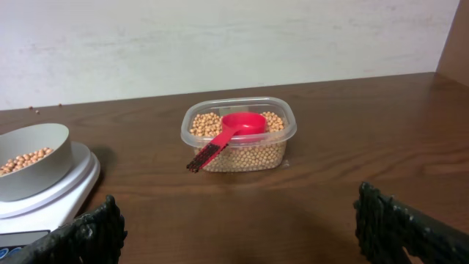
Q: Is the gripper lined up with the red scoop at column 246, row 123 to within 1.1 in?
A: no
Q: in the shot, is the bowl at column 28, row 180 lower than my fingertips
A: No.
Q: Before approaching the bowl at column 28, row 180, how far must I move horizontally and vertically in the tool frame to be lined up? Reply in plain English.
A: The alignment correction needed for the bowl at column 28, row 180 in the gripper frame is 9.3 in left and 3.7 in down.
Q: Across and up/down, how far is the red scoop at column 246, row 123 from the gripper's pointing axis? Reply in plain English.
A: The sideways and vertical offset from the gripper's axis to the red scoop at column 246, row 123 is 0.8 in right and 2.5 in down.
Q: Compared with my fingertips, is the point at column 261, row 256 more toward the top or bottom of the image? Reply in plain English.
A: The point at column 261, row 256 is nearer the bottom of the image than the fingertips.
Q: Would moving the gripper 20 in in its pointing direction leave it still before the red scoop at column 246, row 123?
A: no
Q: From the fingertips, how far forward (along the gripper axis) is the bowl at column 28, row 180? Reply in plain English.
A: 5.9 in ahead.
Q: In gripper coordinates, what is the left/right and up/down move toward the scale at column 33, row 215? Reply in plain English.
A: Aligning the claw with the scale at column 33, row 215 in the tool frame takes 9.4 in left and 5.5 in down.
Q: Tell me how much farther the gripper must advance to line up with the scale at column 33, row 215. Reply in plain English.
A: 5.6 in or so.
